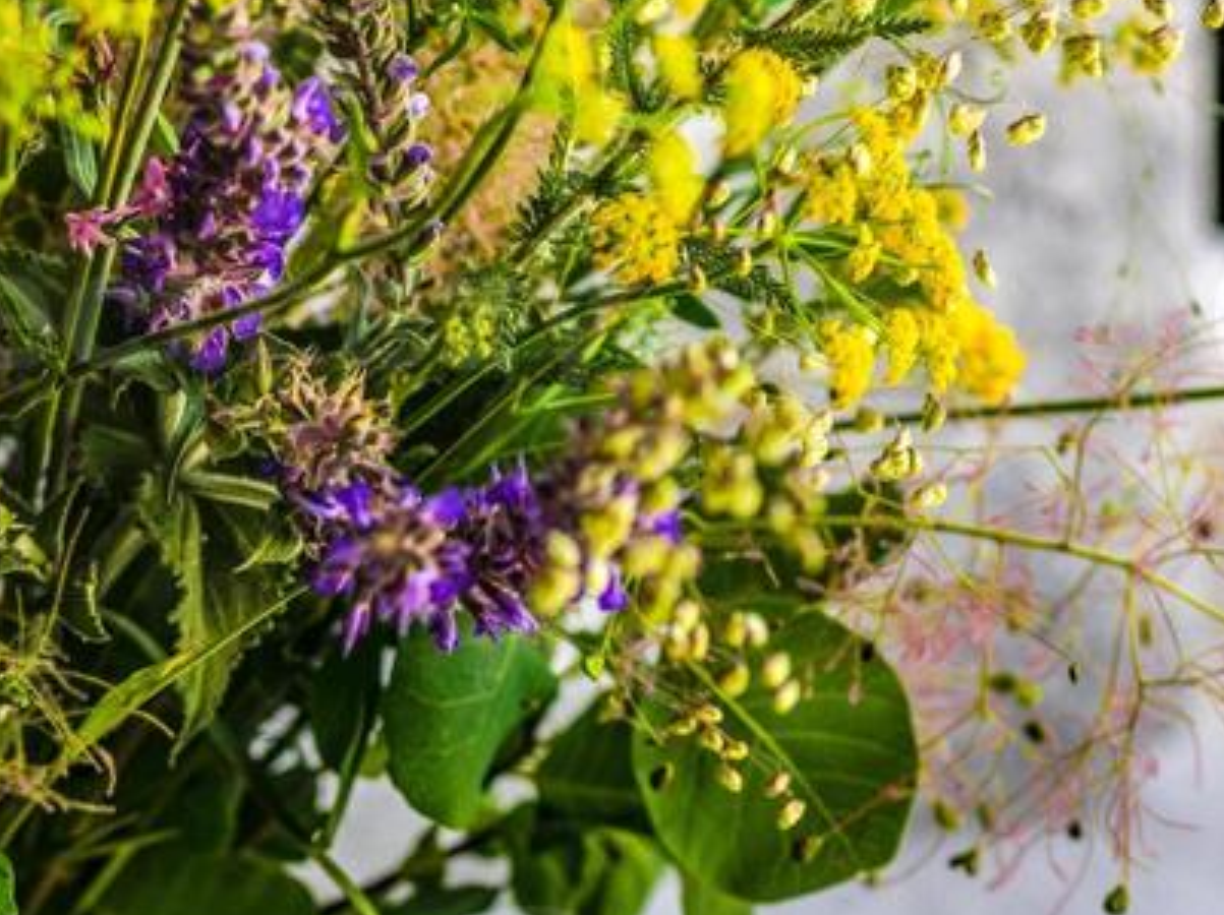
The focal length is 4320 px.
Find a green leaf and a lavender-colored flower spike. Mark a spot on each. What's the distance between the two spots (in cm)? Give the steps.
Green leaf: pixel (816, 764), depth ≈ 80.6 cm
Lavender-colored flower spike: pixel (230, 202), depth ≈ 70.5 cm
Difference across the image ≈ 13.8 cm
Depth difference = 80.6 − 70.5 = 10.1 cm
Straight-line distance = √(difference across the image² + depth difference²) = √(13.8² + 10.1²) = 17.1 cm
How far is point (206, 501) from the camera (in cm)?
76.2
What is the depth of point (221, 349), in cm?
73.0
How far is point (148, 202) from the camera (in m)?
0.73
